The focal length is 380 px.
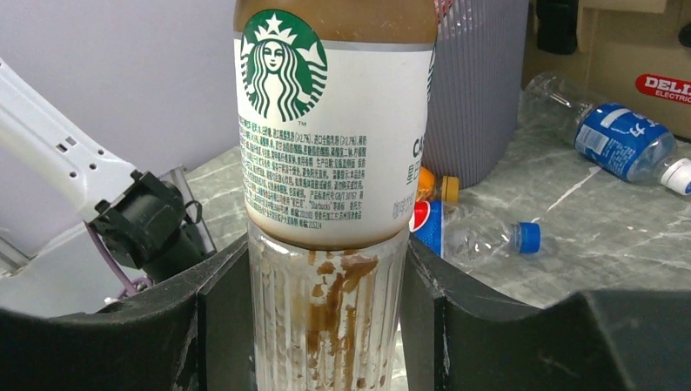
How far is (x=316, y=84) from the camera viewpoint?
8.1 centimetres

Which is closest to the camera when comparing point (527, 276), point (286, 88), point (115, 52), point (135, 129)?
point (286, 88)

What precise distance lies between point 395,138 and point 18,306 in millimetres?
702

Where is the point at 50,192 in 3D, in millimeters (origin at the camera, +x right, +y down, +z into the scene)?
(-485, -4, 613)

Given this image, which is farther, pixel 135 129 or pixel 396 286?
pixel 135 129

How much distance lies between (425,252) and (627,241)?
34.8 centimetres

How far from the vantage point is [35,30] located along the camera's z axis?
52.6 cm

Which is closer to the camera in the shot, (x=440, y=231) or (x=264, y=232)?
(x=264, y=232)

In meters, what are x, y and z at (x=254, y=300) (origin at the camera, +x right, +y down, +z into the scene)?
(-0.028, 0.033, 0.117)

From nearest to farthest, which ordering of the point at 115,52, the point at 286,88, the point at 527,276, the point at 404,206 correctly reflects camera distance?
the point at 286,88
the point at 404,206
the point at 527,276
the point at 115,52

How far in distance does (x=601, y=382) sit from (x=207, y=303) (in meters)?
0.076

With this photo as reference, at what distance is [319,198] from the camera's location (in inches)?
3.60

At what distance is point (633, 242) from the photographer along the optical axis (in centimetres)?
35.6

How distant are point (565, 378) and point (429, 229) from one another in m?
0.346

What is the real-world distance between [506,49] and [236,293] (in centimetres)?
39.5

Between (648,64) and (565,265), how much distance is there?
0.242 m

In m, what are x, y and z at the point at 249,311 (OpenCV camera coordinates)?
(-0.031, 0.037, 0.122)

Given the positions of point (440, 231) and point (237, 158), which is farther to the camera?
point (237, 158)

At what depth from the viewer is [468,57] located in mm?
365

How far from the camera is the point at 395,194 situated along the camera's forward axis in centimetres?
9.8

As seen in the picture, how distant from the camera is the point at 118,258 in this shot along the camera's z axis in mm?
414

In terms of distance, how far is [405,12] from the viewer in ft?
0.264

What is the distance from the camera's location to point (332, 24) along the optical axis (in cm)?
7.6
